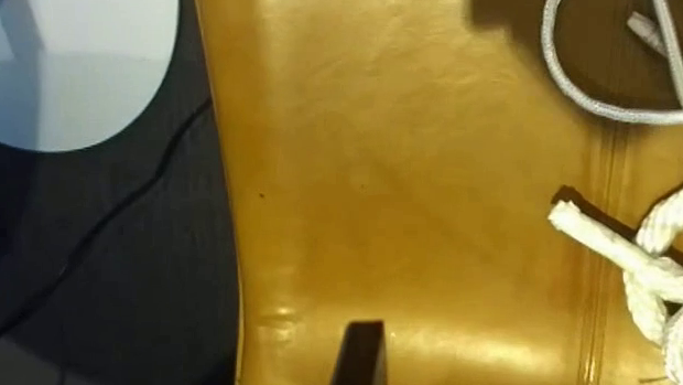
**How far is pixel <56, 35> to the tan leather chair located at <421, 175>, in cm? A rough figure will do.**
106 centimeters.

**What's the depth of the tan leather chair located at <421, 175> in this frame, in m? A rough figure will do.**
0.44 meters.

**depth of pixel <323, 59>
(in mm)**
431 millimeters.

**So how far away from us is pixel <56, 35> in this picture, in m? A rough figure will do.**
1.35 meters.

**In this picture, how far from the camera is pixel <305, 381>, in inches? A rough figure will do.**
19 inches.

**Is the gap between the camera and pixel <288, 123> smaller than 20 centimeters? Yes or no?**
No.

